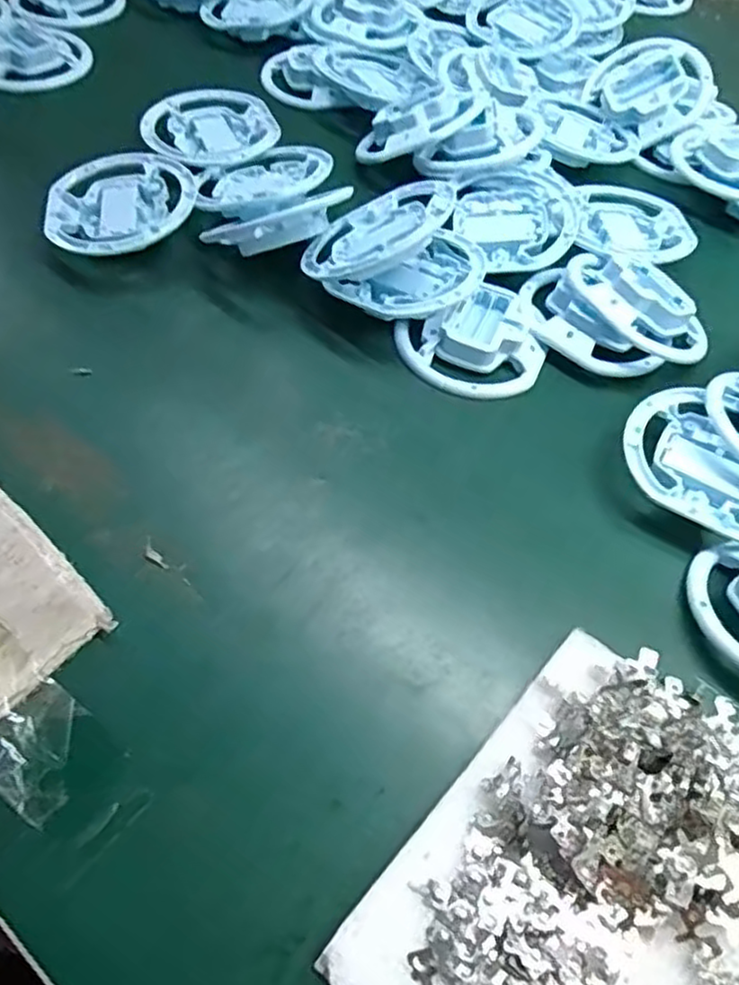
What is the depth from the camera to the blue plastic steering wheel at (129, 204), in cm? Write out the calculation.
Edge pixels: (43, 221), (197, 190)
Actual size across the view ≈ 11.0 cm
Apparent size = √((197 − 43)² + (221 − 190)²) = 157 px
Focal length ≈ 720 px
Distance = focal length × actual size / apparent size = 720 × 11.0 / 157 = 50.4 cm
